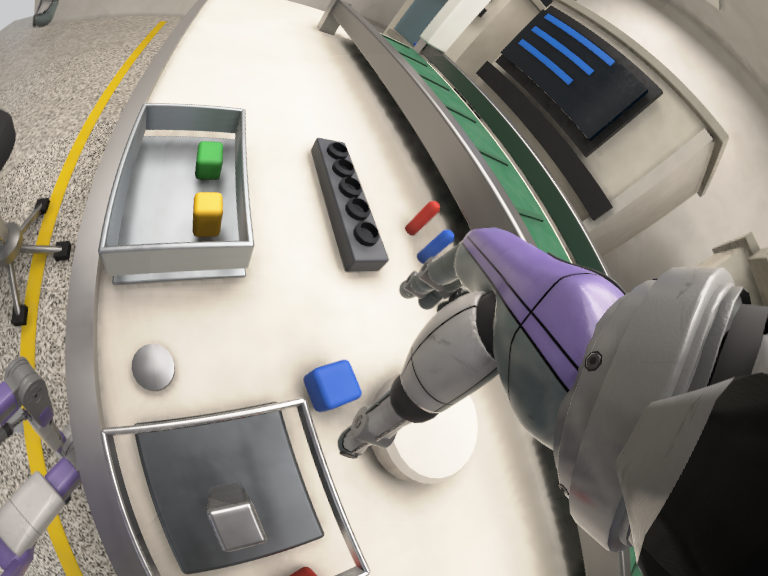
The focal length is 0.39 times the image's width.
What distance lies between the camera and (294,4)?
864 mm

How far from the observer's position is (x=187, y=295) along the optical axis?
23.7 cm

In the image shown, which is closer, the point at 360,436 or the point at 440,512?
the point at 360,436

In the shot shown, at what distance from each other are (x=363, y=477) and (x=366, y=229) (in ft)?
0.908

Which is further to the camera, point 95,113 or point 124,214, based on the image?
point 95,113

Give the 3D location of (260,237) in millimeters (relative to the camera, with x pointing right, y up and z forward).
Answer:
(-137, 56, 308)

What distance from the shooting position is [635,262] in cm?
201.1

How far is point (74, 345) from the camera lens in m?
0.147

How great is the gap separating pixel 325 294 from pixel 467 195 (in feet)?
0.779

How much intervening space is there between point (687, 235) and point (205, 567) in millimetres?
3142

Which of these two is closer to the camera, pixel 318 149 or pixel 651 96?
pixel 318 149

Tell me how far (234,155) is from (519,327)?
0.395m

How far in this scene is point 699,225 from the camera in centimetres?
145.3

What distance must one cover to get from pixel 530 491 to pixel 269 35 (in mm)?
1162

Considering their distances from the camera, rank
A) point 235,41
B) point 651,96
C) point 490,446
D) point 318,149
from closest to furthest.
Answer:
1. point 490,446
2. point 318,149
3. point 235,41
4. point 651,96

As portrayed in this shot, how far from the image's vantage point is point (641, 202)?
1.013 metres

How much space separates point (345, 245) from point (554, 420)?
1.015 feet

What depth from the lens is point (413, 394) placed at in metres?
0.102

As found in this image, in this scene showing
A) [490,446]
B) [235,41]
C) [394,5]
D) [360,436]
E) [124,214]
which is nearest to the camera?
[360,436]

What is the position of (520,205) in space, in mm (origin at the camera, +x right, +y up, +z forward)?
(292, 176, 576)

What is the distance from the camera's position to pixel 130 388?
173 millimetres

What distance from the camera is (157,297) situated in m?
0.219

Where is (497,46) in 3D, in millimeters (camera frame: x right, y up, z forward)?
(845, 1798, 1595)
